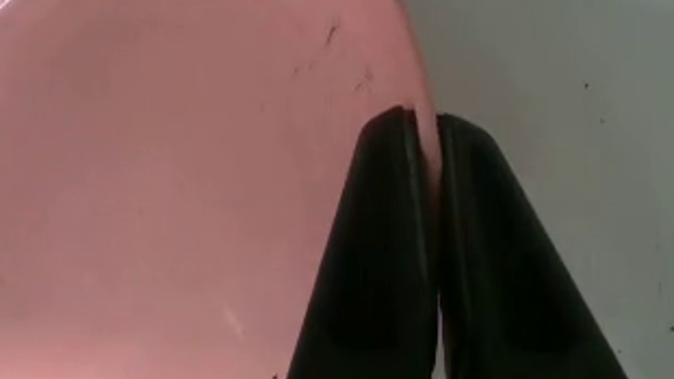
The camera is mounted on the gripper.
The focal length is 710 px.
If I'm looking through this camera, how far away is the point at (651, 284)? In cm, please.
Approximately 16.8 centimeters
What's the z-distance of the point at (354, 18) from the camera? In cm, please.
Approximately 13.8 centimeters
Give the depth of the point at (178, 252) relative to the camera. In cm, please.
Approximately 17.3 centimeters
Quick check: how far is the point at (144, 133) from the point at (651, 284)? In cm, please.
Approximately 12.8 centimeters
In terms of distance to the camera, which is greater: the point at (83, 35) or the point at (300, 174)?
The point at (83, 35)
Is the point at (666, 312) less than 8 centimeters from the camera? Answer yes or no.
No
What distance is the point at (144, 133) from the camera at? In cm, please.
Approximately 17.6 centimeters
